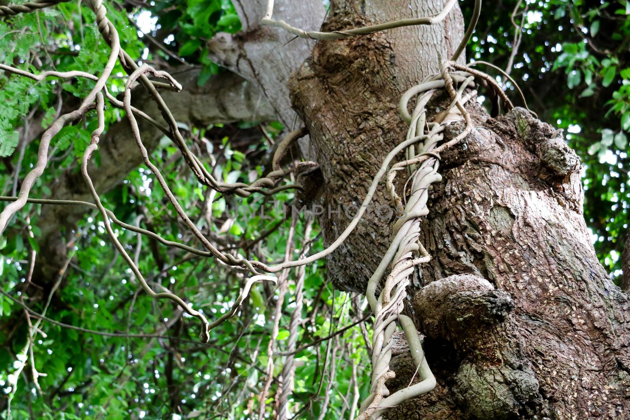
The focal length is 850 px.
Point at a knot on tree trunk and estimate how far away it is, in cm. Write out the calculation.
Position in the image: (460, 307)
Edge pixels: (415, 312), (512, 301)
Apparent size = sqrt((512 - 415)^2 + (312 - 301)^2) = 98 px
Physical size: about 18.0 cm
Distance from the camera = focal length * physical size / apparent size = 850 * 18.0 / 98 = 156.1 cm
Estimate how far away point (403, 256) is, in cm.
162.4
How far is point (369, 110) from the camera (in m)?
1.996
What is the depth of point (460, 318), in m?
1.591
